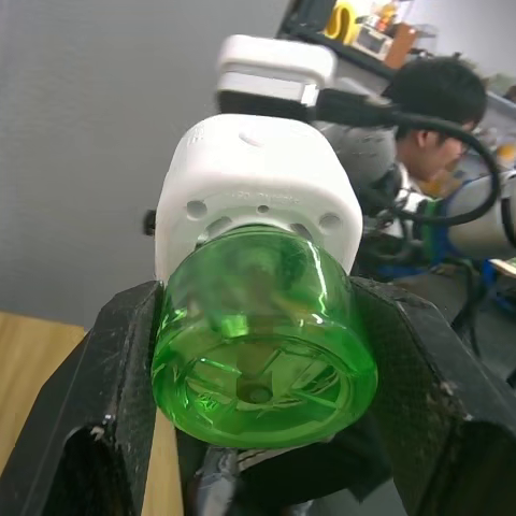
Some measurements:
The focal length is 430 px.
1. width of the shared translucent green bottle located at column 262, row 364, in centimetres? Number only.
4.1
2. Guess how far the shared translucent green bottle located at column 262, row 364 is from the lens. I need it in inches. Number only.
3.1
